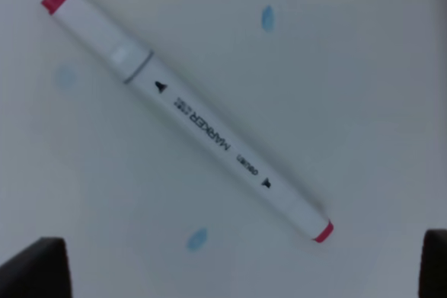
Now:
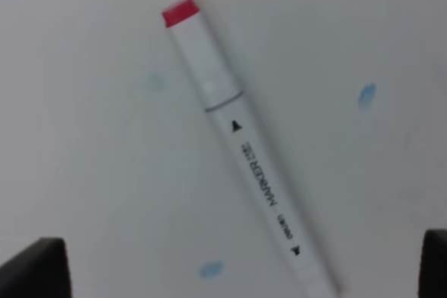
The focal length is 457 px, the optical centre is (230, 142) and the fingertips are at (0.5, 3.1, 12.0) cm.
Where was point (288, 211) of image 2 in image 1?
[244, 150]
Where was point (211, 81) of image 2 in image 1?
[118, 51]
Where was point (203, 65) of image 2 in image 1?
[103, 38]
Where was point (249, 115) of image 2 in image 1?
[168, 72]
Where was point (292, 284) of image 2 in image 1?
[277, 219]
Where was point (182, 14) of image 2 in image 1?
out of view
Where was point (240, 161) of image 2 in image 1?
[179, 118]
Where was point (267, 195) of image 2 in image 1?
[218, 141]
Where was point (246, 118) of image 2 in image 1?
[167, 76]
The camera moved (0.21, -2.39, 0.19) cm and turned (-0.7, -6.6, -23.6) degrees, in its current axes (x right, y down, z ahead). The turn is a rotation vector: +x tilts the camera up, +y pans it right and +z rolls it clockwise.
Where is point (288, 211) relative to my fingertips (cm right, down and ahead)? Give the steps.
In image 1: (244, 150)
Lens distortion: small
Without the rotation = (244, 150) rotated by (0.7, 6.6, 23.6) degrees = (292, 160)
Shift in y = 160 - 211 = -51 px
Pixels from centre = 160 - 142 = 18 px
Depth = (focal length × move down - pixels from centre × move ahead) / shift = (457 × (-2.39) - 18 × 0.19) / (-51) = (-1092.23 - 3.42) / (-51) = -1095.65 / (-51) = 21.5 cm
Right of the camera = (x - centre x) × depth / focal length = (288 - 230) × 21.5 / 457 = 2.7 cm
Down from the camera = (y - centre y) × depth / focal length = (211 - 142) × 21.5 / 457 = 3.2 cm
From the fingertips = (right, down, depth) - fingertips = (2.7, 3.2, 21.5) - (0.5, 3.1, 12.0) = (2.2, 0.1, 9.5) cm
Between the fingers? no
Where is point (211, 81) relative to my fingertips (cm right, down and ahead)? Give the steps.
In image 1: (118, 51)
Lens distortion: small
Without the rotation = (118, 51) rotated by (0.7, 6.6, 23.6) degrees = (217, 21)
Shift in y = 21 - 81 = -60 px
Pixels from centre = 21 - 142 = -121 px
Depth = (focal length × move down - pixels from centre × move ahead) / shift = (457 × (-2.39) - (-121) × 0.19) / (-60) = (-1092.23 - (-22.99)) / (-60) = -1069.24 / (-60) = 17.8 cm
Right of the camera = (x - centre x) × depth / focal length = (211 - 230) × 17.8 / 457 = -0.7 cm
Down from the camera = (y - centre y) × depth / focal length = (81 - 142) × 17.8 / 457 = -2.4 cm
From the fingertips = (right, down, depth) - fingertips = (-0.7, -2.4, 17.8) - (0.5, 3.1, 12.0) = (-1.2, -5.5, 5.8) cm
Between the fingers? no
